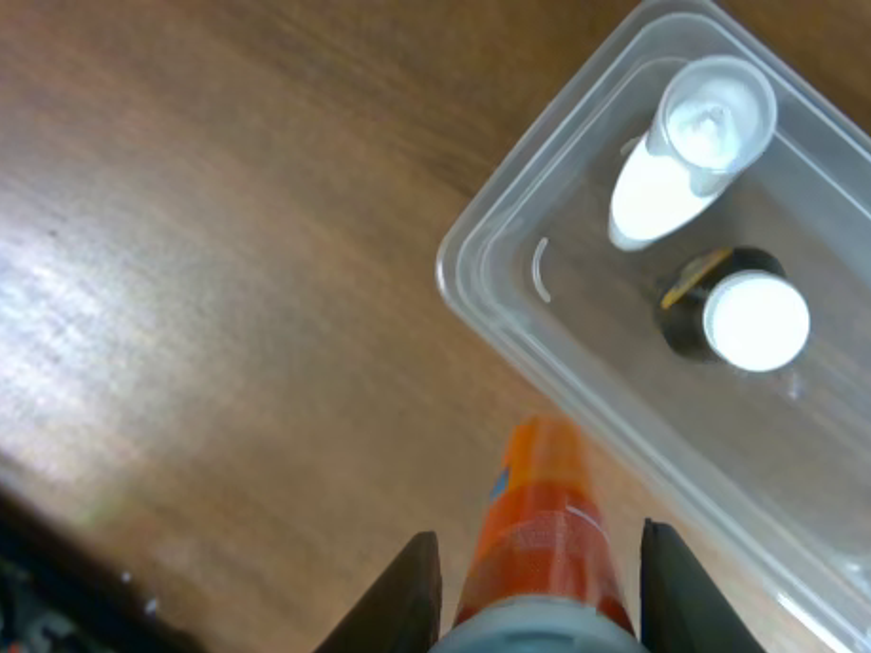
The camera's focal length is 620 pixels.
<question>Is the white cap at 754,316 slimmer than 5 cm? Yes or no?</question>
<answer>Yes</answer>
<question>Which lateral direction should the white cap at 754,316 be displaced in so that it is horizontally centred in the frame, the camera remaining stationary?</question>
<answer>Left</answer>
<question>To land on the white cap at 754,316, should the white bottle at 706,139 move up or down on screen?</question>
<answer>Down</answer>
